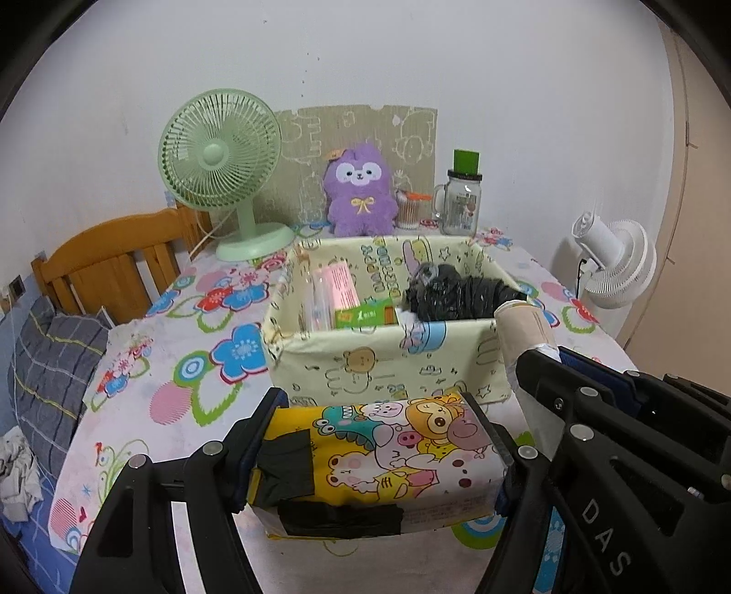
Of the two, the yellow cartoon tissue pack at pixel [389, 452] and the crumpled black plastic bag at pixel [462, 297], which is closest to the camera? yellow cartoon tissue pack
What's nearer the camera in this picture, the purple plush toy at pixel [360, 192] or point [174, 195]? point [174, 195]
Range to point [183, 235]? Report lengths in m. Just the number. 0.576
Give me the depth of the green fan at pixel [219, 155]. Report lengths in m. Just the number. 0.334
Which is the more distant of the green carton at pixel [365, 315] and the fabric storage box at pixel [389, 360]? green carton
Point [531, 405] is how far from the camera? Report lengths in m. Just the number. 0.102
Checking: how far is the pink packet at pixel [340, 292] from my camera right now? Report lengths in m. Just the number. 0.282
